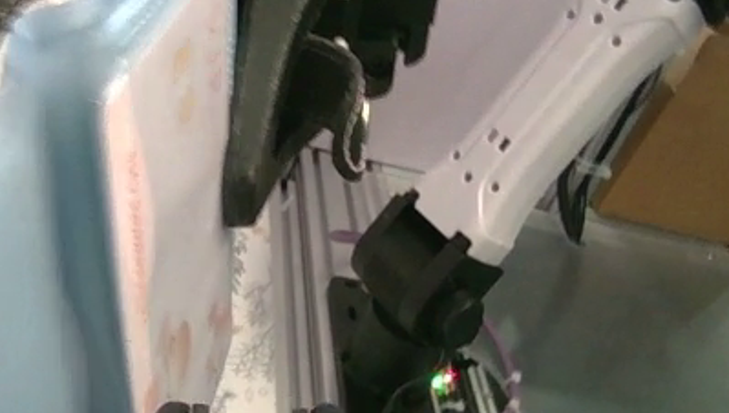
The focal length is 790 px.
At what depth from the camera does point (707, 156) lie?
90.7 centimetres

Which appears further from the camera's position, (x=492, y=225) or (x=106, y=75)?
(x=492, y=225)

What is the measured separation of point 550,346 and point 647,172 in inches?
11.19

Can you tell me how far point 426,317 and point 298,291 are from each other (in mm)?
175

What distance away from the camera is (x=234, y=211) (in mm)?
150

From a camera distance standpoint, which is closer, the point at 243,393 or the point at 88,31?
the point at 88,31

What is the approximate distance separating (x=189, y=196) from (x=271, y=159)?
36 millimetres

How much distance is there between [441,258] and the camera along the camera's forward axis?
1.662 ft

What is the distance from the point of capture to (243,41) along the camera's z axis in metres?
0.153

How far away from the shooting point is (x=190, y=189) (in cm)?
12.4

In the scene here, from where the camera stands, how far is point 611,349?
2.451ft

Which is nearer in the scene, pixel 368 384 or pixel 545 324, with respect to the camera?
pixel 368 384

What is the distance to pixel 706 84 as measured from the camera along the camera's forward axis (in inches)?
33.74

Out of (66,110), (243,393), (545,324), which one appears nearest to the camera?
(66,110)

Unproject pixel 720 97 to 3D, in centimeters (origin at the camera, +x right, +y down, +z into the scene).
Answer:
(35.8, -11.3, 86.7)

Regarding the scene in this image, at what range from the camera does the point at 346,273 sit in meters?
0.703

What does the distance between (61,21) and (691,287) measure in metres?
0.888

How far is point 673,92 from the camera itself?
85.7 centimetres

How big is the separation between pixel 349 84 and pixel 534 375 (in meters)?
0.535

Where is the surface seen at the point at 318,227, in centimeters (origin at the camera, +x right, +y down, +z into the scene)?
(-4.6, 1.9, 74.6)

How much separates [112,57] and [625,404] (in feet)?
2.215

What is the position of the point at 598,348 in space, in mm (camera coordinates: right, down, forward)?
(200, 123, 743)

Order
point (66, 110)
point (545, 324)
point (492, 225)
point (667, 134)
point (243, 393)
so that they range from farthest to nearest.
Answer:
point (667, 134) > point (545, 324) > point (243, 393) > point (492, 225) > point (66, 110)
